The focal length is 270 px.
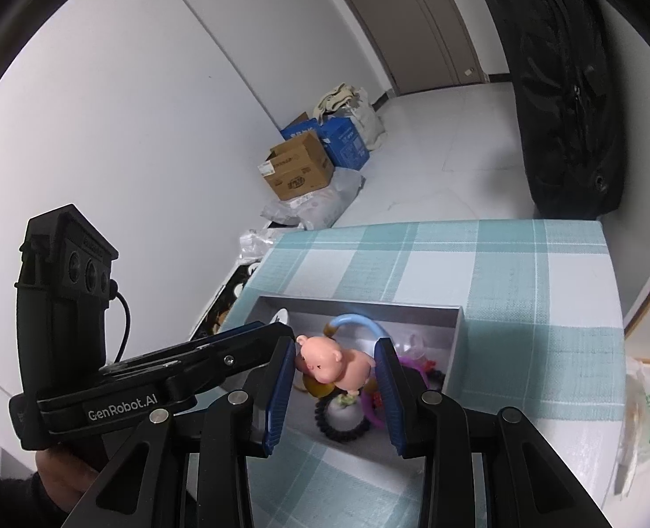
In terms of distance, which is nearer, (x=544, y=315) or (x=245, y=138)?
(x=544, y=315)

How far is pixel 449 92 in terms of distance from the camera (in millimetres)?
1682

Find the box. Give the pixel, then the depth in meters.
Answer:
(455,340), 0.131 meters

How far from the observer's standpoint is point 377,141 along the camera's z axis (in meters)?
1.51

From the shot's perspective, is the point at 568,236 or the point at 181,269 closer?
the point at 568,236

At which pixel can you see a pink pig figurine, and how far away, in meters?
(333,364), 0.106 meters

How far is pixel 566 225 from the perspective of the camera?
0.19 meters

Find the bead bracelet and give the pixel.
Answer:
(342, 428)

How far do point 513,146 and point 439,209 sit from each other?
0.56 meters

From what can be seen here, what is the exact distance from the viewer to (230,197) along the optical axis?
1.14 m

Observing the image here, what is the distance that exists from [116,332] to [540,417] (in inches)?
46.50

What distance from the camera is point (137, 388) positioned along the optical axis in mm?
76

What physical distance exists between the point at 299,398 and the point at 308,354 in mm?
139

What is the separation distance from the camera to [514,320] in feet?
0.56

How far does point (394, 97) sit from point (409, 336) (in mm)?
2574

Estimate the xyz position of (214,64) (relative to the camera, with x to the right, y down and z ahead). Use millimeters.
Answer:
(-531, -945, 949)

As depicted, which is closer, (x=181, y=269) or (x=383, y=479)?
(x=383, y=479)

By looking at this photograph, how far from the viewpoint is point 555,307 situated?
0.507 feet

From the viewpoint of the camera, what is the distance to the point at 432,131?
1.34 metres

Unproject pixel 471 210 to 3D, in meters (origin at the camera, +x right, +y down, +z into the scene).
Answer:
(0.509, -0.193, 0.837)
